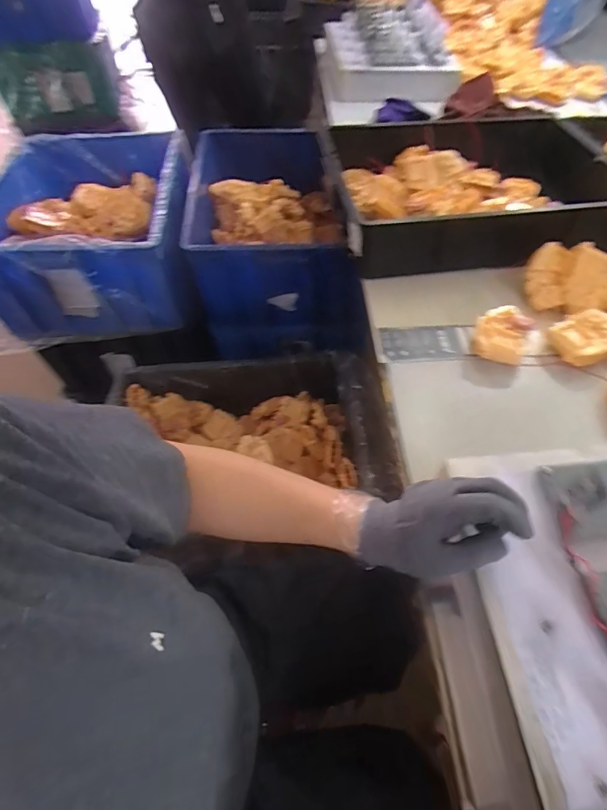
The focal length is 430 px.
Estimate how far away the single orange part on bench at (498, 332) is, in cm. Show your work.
Opposite edges: (512, 305), (491, 361)
Real size ≈ 8.3 cm
Size in the image = √((512 − 491)² + (361 − 305)²) = 60 px
Depth = focal length × real size ÷ size in the image = 430 × 8.3 ÷ 60 = 59.5 cm
